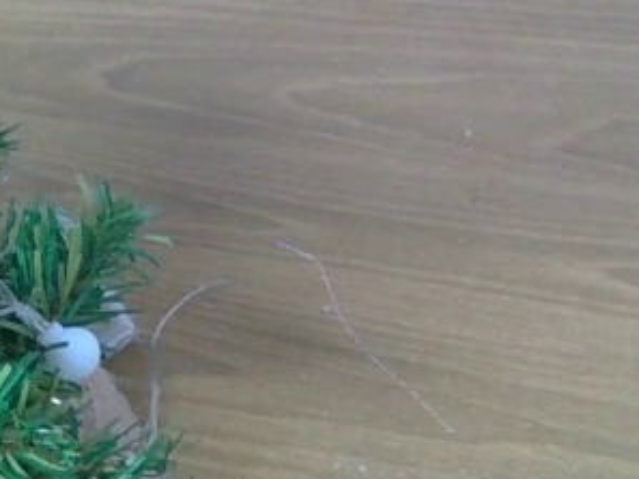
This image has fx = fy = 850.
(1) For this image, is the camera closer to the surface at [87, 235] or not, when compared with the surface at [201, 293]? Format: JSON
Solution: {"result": true}
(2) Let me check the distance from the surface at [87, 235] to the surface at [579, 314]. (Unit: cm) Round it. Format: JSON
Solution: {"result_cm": 21}
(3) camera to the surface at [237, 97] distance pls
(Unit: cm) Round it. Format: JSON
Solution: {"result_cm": 44}
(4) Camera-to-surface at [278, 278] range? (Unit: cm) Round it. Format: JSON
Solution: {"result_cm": 39}
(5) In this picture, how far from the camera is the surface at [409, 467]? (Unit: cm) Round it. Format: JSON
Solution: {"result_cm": 35}
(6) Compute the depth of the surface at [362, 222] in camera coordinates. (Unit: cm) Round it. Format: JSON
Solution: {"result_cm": 39}
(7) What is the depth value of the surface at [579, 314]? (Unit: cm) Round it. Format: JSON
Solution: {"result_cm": 36}
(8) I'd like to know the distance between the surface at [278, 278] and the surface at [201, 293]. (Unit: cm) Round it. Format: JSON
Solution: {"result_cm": 4}
